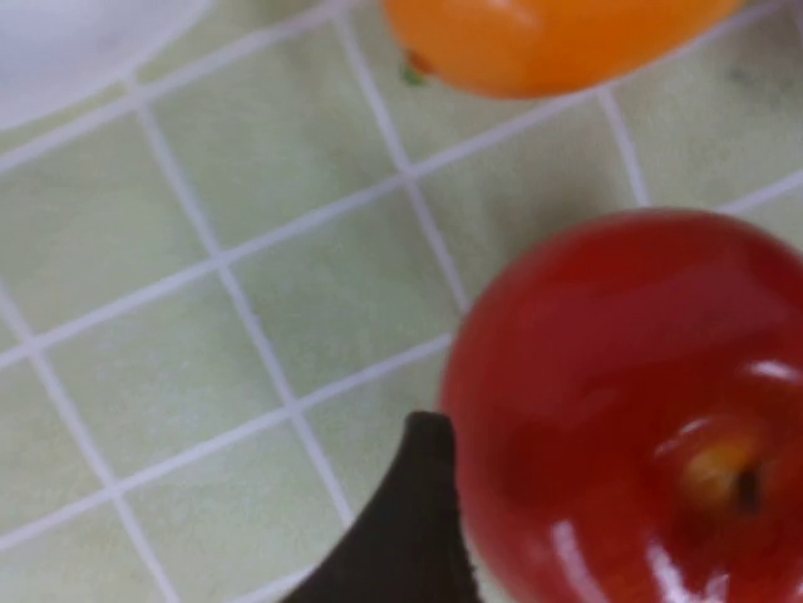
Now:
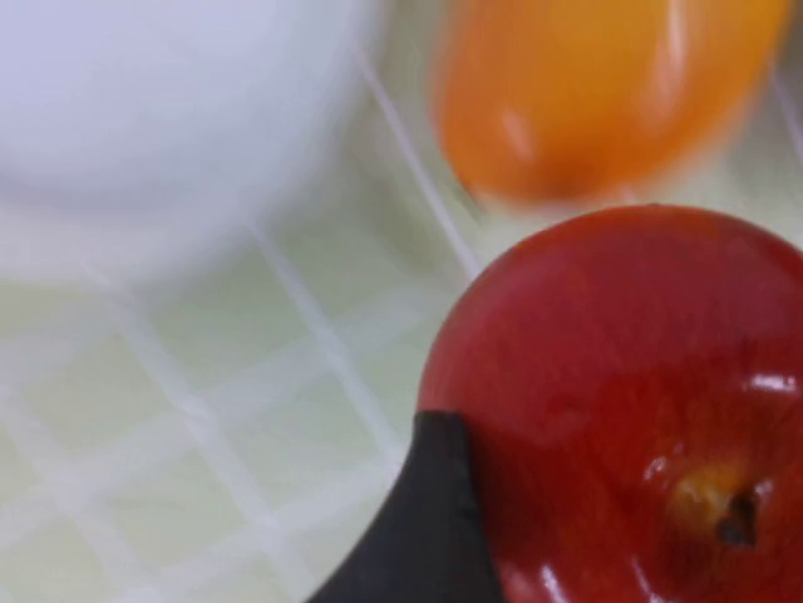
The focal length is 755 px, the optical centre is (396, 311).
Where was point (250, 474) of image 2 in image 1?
[85, 425]
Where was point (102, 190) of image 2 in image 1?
out of view
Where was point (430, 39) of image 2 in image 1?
out of view
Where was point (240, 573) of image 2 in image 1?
[73, 552]
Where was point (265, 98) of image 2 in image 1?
out of view
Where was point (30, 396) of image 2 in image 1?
out of view
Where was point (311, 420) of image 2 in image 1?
[167, 356]
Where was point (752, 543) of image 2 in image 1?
on the gripper
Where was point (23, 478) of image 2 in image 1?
out of view
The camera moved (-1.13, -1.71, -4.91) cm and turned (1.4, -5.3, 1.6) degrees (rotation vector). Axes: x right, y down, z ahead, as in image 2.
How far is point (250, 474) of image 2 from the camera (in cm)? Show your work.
Match in image 1: (85, 425)
Lens distortion: small
Without the rotation = (85, 425) rotated by (-1.4, 5.3, -1.6) degrees = (166, 447)
Disparity in x = 166 - 250 = -84 px
Pixels from centre = 166 - 396 = -230 px
Depth = (focal length * move right - pixels from centre * move ahead) / disparity = (755 * (-1.13) - (-230) * (-4.91)) / (-84) = (-853.15 - 1129.3) / (-84) = -1982.45 / (-84) = 23.6 cm
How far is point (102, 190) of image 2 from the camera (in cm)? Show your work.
Match in image 1: out of view, so can't triangulate
Depth ~ 22.2 cm
